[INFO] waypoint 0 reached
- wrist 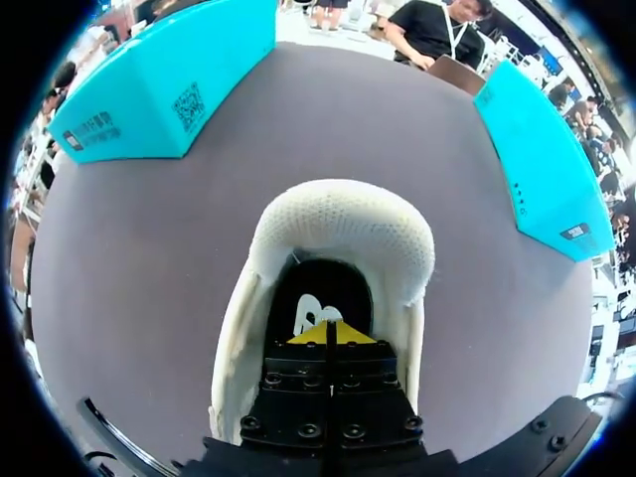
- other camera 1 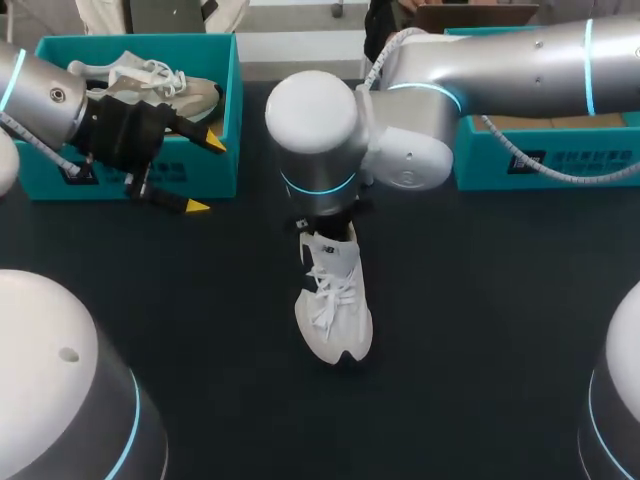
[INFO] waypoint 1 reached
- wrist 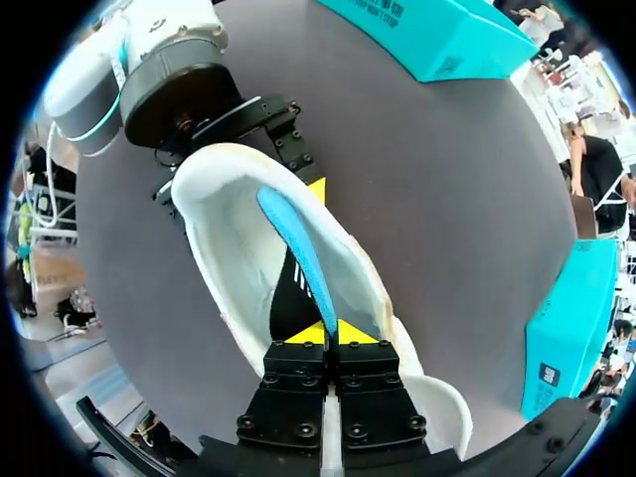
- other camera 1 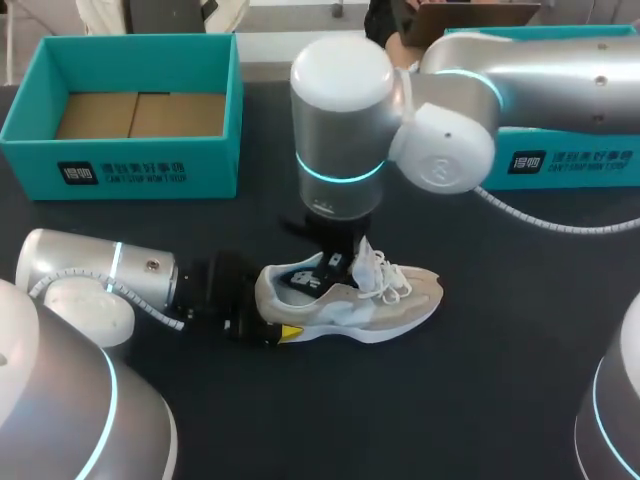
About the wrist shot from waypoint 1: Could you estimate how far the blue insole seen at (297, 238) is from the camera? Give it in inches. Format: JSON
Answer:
{"result_in": 3.4}
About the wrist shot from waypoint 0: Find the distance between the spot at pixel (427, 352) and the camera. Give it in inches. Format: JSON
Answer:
{"result_in": 5.8}
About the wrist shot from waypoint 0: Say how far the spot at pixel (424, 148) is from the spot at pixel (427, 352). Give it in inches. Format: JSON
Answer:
{"result_in": 8.3}
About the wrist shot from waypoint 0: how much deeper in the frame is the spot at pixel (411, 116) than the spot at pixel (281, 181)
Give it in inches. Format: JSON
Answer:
{"result_in": 2.0}
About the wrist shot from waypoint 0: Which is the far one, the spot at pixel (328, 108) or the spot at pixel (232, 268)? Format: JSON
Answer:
{"result": "spot at pixel (328, 108)"}
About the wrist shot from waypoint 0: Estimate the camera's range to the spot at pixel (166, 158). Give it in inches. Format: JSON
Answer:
{"result_in": 6.4}
